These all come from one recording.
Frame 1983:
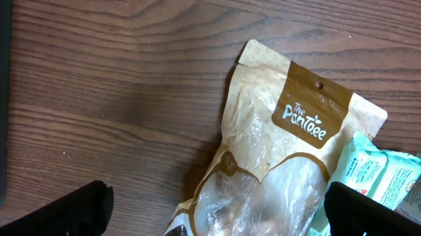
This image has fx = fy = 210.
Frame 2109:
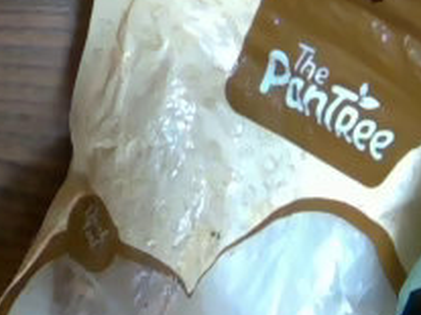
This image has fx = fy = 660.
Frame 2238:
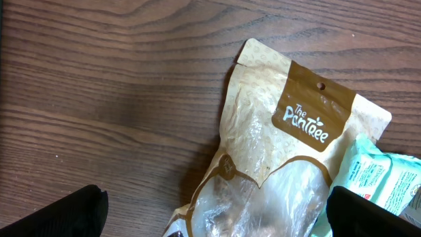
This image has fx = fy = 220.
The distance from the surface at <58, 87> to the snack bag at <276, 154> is 20.5 cm.
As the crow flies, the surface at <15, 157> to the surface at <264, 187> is 24.0 cm.
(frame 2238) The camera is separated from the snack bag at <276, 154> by 18.2 cm.
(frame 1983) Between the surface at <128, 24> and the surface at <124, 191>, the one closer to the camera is the surface at <128, 24>.
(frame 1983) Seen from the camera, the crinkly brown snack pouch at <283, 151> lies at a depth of 18.5 cm.
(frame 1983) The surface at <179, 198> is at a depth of 22.5 cm.
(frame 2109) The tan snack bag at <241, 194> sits 19.2 cm from the camera.
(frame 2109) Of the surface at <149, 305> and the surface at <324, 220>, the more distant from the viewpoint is the surface at <324, 220>.
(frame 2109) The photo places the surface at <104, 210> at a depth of 17.9 cm.
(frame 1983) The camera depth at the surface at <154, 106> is 20.7 cm.
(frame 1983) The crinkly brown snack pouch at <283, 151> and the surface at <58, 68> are 22.1 cm apart.
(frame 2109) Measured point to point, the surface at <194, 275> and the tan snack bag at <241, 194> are 2.6 cm apart.
